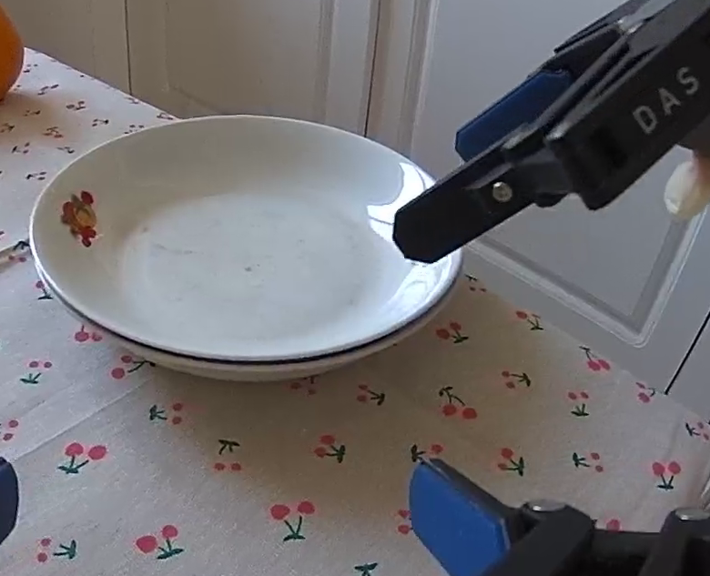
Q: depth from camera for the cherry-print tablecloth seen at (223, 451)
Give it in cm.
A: Around 22.6 centimetres.
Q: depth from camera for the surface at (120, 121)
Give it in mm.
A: Estimated at 418 millimetres.
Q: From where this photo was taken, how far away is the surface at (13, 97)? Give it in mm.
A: Somewhere near 441 millimetres.
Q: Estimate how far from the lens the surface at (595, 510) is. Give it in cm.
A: 22.5 centimetres.
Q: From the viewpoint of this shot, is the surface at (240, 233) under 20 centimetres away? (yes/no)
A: no
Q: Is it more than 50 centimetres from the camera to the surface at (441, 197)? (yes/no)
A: no
